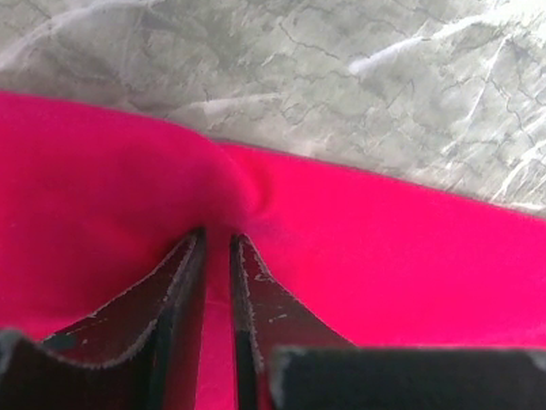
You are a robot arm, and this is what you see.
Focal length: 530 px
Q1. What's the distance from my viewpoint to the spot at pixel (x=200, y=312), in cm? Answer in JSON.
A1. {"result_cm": 15.0}

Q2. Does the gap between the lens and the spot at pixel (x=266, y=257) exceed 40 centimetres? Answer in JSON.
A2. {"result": false}

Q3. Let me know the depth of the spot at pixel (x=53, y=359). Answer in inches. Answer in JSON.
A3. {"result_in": 1.6}

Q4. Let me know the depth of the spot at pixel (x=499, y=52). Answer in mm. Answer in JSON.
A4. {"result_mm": 170}

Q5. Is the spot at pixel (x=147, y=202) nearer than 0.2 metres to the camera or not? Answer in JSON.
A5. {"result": true}

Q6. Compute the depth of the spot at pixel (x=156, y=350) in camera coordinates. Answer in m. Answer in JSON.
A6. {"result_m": 0.081}

